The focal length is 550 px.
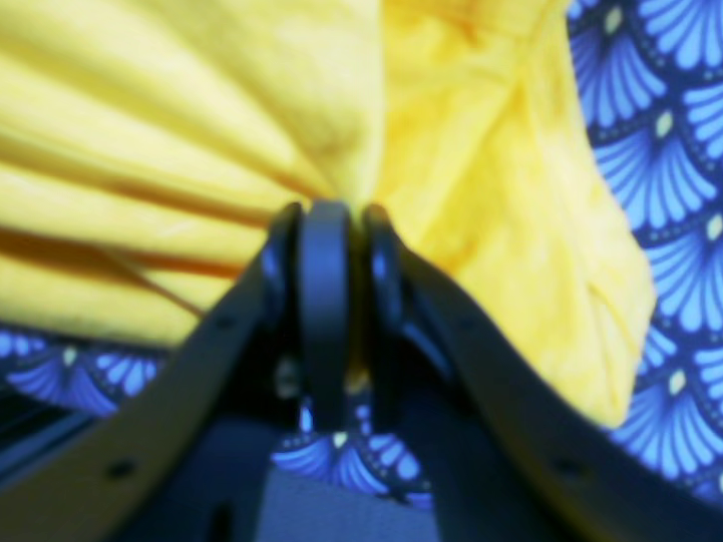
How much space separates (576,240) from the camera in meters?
0.129

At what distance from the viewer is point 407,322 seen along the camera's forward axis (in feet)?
0.293

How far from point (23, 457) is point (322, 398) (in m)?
0.284

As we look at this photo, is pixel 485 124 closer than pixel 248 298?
No

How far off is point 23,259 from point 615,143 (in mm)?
146

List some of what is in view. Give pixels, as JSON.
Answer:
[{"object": "T-shirt", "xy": [107, 90]}]

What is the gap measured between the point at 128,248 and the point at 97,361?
36 mm

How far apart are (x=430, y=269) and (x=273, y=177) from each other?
0.045m

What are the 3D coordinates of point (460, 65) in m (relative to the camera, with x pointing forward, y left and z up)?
(0.122, -0.022, 0.045)

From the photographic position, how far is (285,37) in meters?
0.115

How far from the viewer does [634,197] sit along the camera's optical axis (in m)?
0.136

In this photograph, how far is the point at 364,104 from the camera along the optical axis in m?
0.116

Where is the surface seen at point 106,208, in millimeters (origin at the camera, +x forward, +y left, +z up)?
(124, 58, 14)

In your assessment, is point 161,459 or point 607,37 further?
point 607,37

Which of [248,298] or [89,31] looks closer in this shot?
[248,298]

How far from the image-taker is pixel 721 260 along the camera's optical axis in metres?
0.135

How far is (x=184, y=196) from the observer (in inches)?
4.82

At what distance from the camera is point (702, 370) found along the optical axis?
0.451ft
